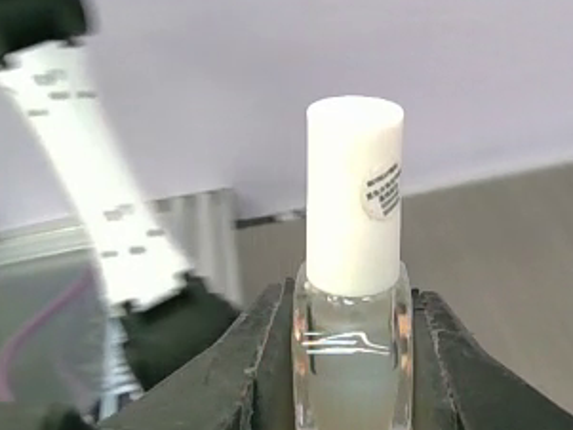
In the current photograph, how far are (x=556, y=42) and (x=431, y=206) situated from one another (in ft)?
0.771

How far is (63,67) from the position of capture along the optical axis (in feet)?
1.734

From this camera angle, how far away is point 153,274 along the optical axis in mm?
538

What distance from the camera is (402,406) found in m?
0.125

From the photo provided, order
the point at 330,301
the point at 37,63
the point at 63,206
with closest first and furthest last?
1. the point at 330,301
2. the point at 37,63
3. the point at 63,206

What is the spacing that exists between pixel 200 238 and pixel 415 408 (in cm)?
70.8

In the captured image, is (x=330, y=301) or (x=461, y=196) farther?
(x=461, y=196)

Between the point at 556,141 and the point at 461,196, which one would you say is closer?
the point at 461,196

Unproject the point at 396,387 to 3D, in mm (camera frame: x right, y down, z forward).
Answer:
(19, 29, 124)

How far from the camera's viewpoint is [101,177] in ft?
1.743

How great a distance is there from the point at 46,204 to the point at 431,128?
1.454 feet

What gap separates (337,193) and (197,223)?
735mm

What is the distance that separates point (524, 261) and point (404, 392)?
0.635m

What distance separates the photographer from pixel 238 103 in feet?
2.693

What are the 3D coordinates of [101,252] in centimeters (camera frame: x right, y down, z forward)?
(-12.7, 2.6, 53.6)

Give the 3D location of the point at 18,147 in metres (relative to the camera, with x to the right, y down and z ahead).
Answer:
(-0.278, -0.070, 0.813)

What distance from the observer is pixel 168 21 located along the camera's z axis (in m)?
0.755

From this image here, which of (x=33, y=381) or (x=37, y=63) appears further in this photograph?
(x=33, y=381)

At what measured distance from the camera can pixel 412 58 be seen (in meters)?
0.806

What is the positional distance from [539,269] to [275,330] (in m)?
0.644

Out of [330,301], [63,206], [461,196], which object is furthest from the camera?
[63,206]

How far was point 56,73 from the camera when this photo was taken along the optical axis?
0.525m

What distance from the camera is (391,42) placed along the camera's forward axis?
79.2cm
